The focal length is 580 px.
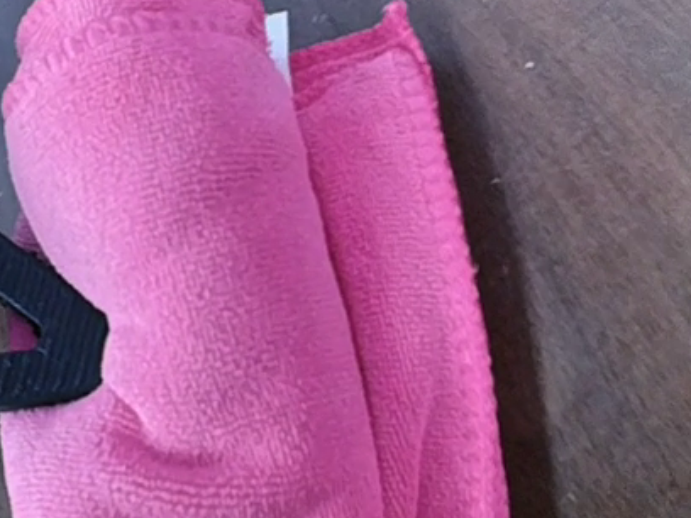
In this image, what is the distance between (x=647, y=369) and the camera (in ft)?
0.296

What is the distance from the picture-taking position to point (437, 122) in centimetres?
11.3

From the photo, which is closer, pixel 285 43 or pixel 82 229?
pixel 82 229

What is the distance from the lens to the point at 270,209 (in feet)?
0.304

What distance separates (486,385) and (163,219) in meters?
0.062

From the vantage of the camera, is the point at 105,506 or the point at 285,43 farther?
the point at 285,43

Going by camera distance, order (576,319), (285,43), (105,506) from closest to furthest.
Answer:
1. (105,506)
2. (576,319)
3. (285,43)

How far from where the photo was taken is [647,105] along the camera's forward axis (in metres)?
0.098

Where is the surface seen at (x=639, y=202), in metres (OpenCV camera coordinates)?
(0.054, -0.011, 0.096)

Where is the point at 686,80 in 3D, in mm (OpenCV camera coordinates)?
(66, -35, 95)

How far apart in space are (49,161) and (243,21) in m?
0.042

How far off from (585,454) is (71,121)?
0.103m

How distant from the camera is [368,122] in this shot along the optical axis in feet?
0.375

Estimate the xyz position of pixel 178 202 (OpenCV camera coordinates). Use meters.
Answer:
(-0.025, -0.009, 0.086)

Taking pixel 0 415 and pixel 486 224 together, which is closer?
pixel 0 415

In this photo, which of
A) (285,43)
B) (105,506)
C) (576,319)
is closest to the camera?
(105,506)

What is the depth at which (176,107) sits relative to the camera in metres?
0.085

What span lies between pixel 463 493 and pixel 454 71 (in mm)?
85

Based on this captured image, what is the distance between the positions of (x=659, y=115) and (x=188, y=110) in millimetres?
85

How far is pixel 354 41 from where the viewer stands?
0.122 meters

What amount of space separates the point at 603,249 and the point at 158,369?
8.0 cm

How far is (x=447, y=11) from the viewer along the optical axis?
0.124 m

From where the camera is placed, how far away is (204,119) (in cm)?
8.7
